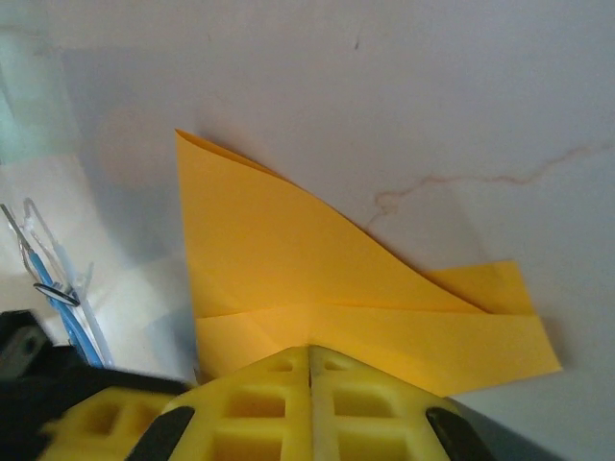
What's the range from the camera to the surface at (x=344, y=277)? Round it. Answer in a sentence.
Relative to the camera, the surface at (x=344, y=277) sits at a depth of 0.08 meters.

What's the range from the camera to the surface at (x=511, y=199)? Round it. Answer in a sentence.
Relative to the camera, the surface at (x=511, y=199) sits at a depth of 0.05 meters.

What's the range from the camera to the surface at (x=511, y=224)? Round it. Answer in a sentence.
Relative to the camera, the surface at (x=511, y=224) sits at a depth of 0.05 meters.

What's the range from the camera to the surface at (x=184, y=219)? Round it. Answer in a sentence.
Relative to the camera, the surface at (x=184, y=219) sits at a depth of 0.11 meters.

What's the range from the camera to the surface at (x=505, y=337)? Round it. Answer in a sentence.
Relative to the camera, the surface at (x=505, y=337) sits at a depth of 0.05 meters.

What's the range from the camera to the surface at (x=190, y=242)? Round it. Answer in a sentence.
Relative to the camera, the surface at (x=190, y=242) sits at a depth of 0.11 meters.

